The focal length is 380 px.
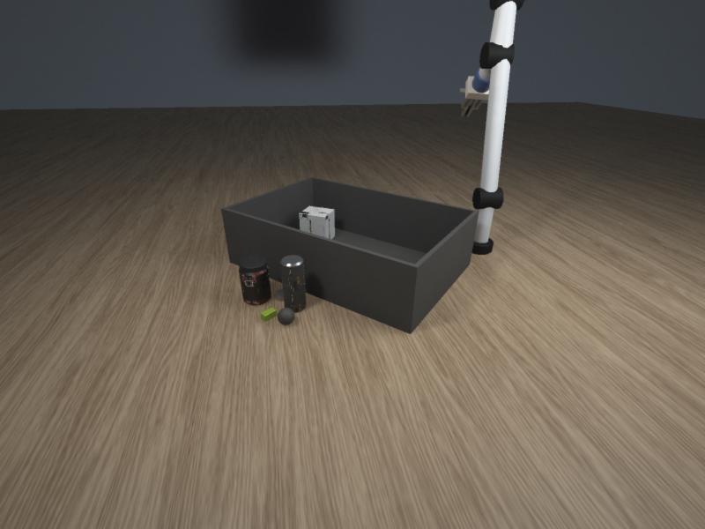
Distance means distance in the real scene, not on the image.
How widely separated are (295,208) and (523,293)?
0.766 m

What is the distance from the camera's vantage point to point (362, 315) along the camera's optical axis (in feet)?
2.991

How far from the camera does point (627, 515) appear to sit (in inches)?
20.26

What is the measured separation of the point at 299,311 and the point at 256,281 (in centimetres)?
12.4

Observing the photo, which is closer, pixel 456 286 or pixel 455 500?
pixel 455 500

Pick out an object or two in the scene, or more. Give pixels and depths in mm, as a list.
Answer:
- ball (285,316): 852 mm
- can (293,282): 872 mm
- jar (255,280): 904 mm
- box (318,221): 1214 mm

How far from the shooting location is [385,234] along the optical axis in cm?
126.1

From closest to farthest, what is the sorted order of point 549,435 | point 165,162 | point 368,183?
point 549,435, point 368,183, point 165,162

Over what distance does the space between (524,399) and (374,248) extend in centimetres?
66.2

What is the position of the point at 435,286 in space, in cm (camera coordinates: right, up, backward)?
(20.0, -5.4, -91.2)

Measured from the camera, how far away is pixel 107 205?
1565mm

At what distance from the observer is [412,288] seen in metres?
0.796

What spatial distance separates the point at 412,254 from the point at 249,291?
52.6cm

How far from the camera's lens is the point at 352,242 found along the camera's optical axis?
4.144ft

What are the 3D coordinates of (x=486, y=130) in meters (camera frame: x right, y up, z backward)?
(0.385, 0.385, -1.089)

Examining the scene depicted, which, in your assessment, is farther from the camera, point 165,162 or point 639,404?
point 165,162

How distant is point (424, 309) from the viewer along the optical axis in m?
0.886

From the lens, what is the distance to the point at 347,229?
1344 millimetres
